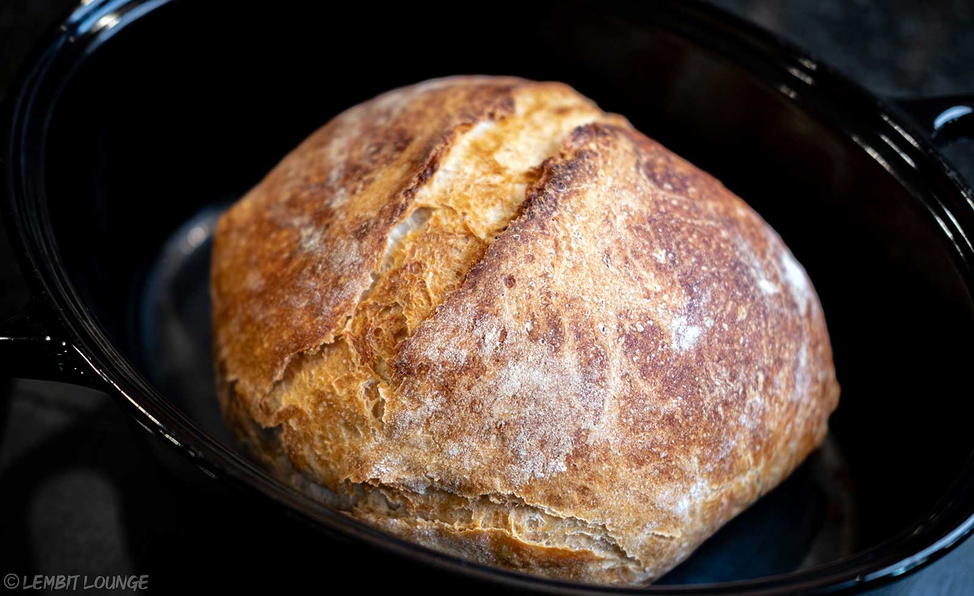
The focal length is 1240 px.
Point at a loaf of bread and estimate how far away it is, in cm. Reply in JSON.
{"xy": [518, 330], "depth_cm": 41.5}
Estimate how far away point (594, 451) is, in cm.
41.2
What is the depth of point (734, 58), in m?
0.530
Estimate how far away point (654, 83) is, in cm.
56.1
